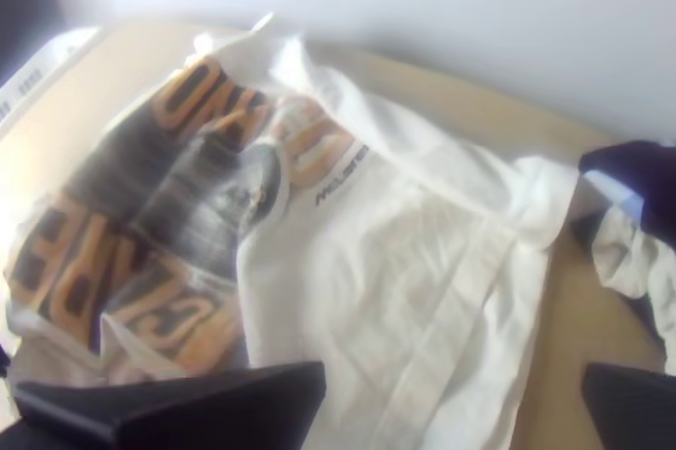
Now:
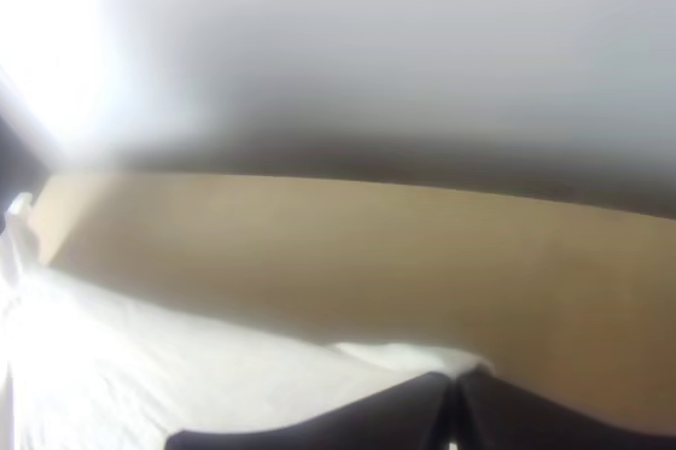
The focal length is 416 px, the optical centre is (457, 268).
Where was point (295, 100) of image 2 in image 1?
[399, 29]
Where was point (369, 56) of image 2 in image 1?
[466, 21]
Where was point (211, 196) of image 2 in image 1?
[350, 59]
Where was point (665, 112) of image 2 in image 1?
[613, 98]
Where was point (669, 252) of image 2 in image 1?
[601, 144]
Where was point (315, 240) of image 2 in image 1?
[430, 95]
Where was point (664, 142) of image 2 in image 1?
[608, 115]
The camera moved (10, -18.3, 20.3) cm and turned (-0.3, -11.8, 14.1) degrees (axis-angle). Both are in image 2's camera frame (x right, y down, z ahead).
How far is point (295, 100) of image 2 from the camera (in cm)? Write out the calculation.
In image 1: (399, 29)
Lens distortion: too large to triangulate
Depth ≈ 36.3 cm
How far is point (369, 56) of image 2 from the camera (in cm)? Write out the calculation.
In image 1: (466, 21)
Lens distortion: too large to triangulate
Depth ≈ 29.6 cm
